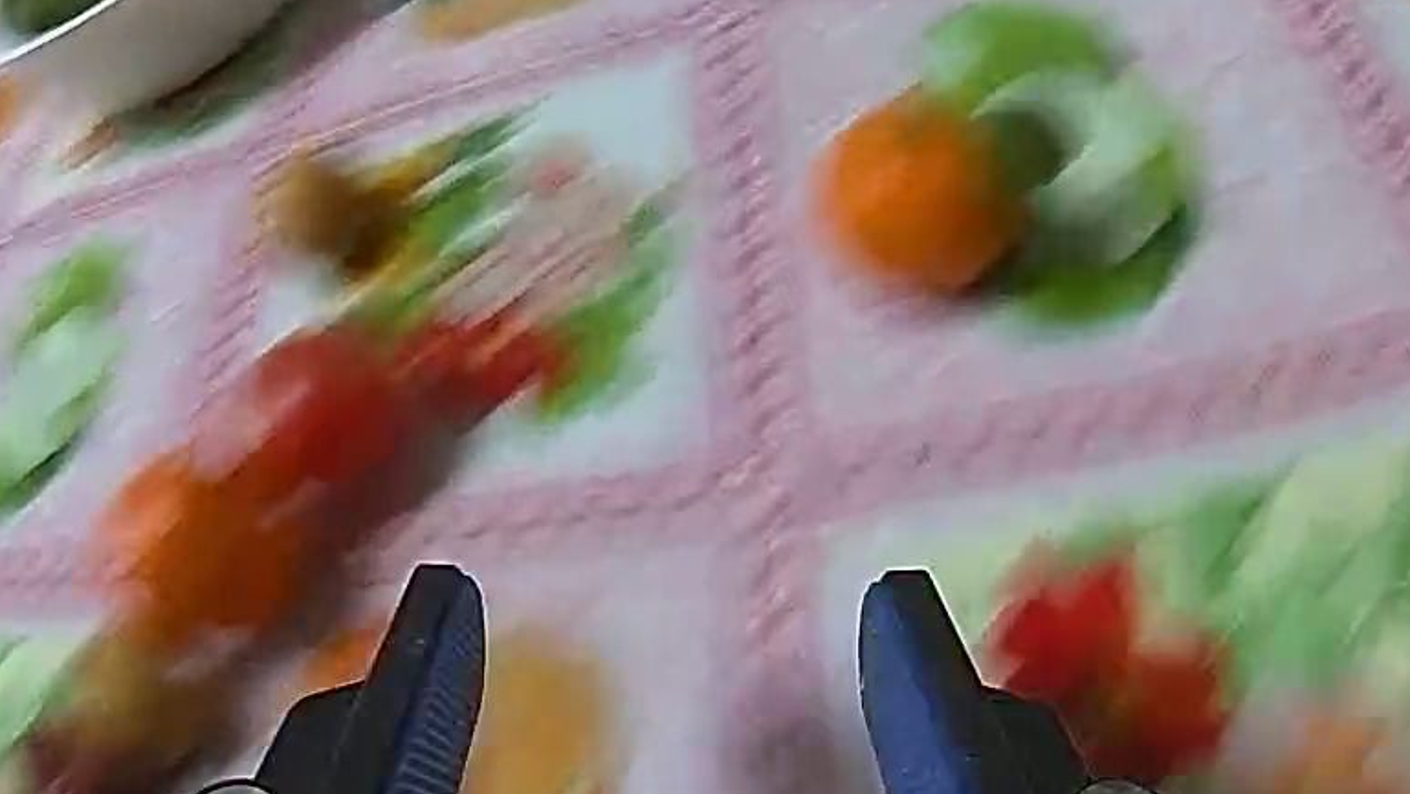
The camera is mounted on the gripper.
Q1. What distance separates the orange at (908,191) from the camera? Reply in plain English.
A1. 7.0 inches, roughly.

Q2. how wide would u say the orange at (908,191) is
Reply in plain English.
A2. Somewhere near 1.3 inches.

